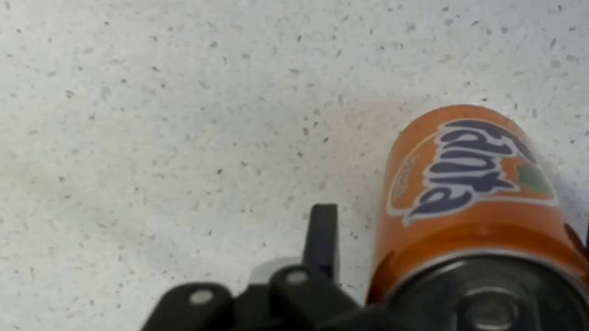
Give me the range from the camera to the point at 126,96. I need it in millimetres. A rough figure will do. Write numbers in words.
two hundred thirty-four millimetres
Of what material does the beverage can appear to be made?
Metal, probably aluminium
Has the point at 51,248 got more than 100 millimetres of space between it and the camera?
yes
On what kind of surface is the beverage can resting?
A pale, speckled surface
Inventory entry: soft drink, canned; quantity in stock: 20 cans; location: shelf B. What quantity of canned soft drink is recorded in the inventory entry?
The recorded quantity is 20 cans.
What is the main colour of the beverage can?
The beverage can is mainly orange.
